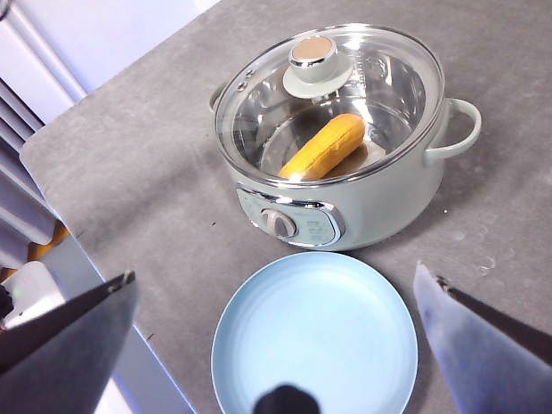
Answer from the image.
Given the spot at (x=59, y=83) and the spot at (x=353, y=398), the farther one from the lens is the spot at (x=59, y=83).
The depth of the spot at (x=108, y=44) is 137.5cm.
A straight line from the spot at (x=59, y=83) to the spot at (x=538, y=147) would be 139.0cm long.
